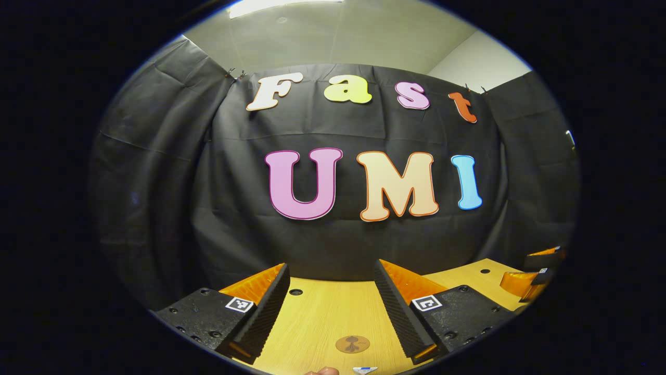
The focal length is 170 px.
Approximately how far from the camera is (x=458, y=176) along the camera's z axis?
59.9 cm

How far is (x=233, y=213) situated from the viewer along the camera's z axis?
0.628 meters

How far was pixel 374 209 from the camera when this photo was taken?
62.3 cm

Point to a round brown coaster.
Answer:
[352, 344]

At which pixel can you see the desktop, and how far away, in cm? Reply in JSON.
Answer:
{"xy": [322, 307], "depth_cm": 42.5}

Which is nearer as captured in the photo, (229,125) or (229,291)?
(229,291)

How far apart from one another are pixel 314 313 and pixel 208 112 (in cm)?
111.8

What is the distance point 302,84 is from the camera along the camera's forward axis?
2.345ft

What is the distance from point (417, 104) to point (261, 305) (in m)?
0.988

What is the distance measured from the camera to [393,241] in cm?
61.4

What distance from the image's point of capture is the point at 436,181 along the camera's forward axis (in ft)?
2.005

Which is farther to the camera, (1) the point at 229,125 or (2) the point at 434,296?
(1) the point at 229,125

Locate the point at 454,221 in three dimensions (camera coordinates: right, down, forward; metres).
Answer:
(0.539, 0.150, 0.585)

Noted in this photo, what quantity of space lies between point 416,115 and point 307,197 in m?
0.682

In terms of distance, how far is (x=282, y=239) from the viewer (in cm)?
63.3

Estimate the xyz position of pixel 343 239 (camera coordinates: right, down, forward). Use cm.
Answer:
(4.3, 21.3, 62.6)

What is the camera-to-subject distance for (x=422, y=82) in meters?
0.704

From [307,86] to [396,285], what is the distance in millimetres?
956

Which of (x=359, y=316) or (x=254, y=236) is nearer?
(x=359, y=316)
